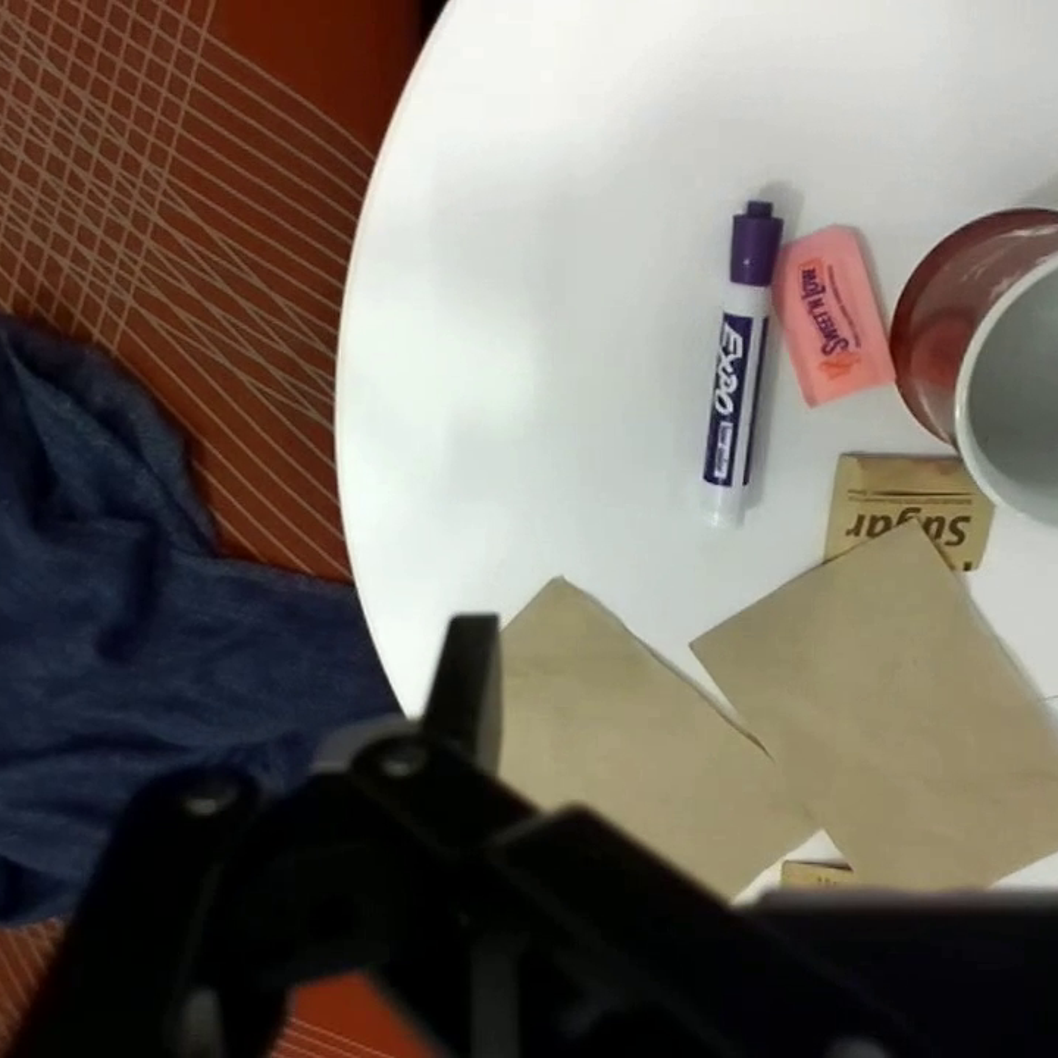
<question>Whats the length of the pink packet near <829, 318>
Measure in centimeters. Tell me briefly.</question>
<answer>Best guess, 6.1 centimeters.</answer>
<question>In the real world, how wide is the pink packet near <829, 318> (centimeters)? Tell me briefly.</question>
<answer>Around 3.5 centimeters across.</answer>
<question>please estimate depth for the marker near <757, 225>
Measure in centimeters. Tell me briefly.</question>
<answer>Maybe 38.3 centimeters.</answer>
